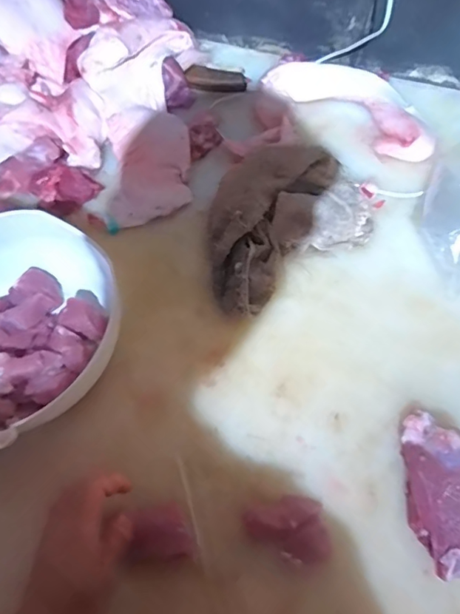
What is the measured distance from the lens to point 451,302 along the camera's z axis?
576mm

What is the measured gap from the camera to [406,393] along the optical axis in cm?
54.1

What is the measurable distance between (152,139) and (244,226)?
0.568 ft

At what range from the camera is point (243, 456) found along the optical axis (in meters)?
0.518

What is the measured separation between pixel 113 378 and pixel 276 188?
28.6 centimetres

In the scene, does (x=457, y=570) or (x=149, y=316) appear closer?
(x=457, y=570)

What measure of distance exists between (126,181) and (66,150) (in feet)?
0.296

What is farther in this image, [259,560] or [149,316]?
[149,316]

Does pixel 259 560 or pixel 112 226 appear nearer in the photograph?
pixel 259 560

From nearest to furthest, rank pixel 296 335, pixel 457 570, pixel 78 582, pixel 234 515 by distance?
pixel 78 582, pixel 457 570, pixel 234 515, pixel 296 335

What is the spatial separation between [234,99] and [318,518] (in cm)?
54.4

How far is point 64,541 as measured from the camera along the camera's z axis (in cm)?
40.5

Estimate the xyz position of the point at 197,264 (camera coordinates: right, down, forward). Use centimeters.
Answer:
(-4.0, -5.2, 59.5)

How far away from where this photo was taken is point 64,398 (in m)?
0.447

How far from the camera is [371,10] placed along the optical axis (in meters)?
0.633

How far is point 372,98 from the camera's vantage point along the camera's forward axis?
2.197ft

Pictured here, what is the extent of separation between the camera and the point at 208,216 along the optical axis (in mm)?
614

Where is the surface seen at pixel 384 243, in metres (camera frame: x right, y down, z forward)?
(0.189, -0.078, 0.601)

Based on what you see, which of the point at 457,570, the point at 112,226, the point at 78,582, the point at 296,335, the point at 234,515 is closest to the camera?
the point at 78,582

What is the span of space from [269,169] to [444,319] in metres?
0.267

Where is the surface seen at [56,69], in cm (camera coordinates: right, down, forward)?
(-23.3, -31.9, 65.9)

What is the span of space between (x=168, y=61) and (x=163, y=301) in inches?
13.01

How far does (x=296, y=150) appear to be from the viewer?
0.577 metres
